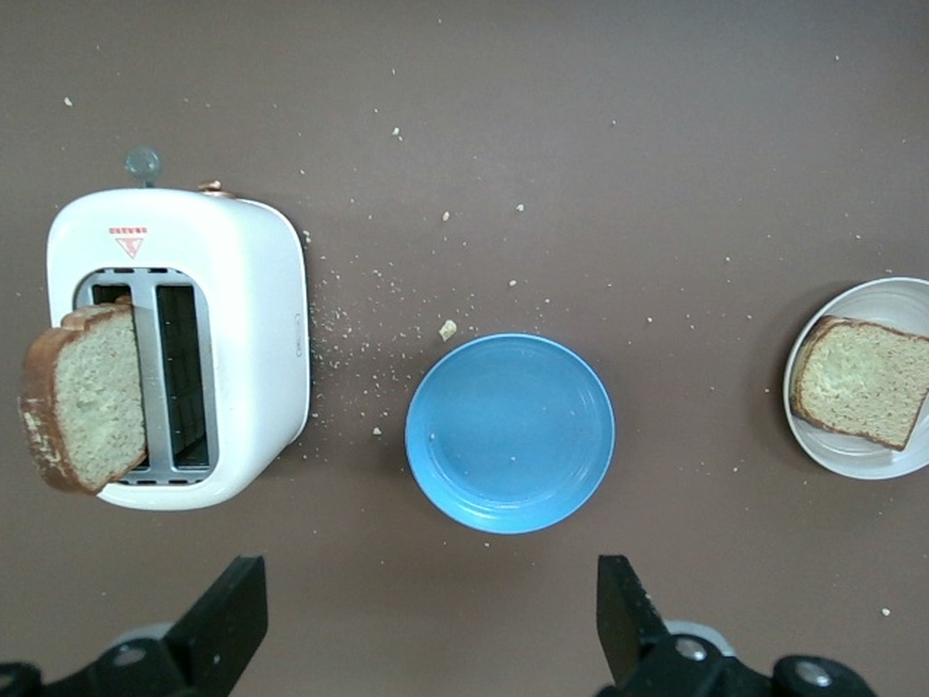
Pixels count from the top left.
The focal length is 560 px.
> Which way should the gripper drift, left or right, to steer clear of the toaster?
right
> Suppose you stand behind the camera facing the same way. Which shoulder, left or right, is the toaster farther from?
right
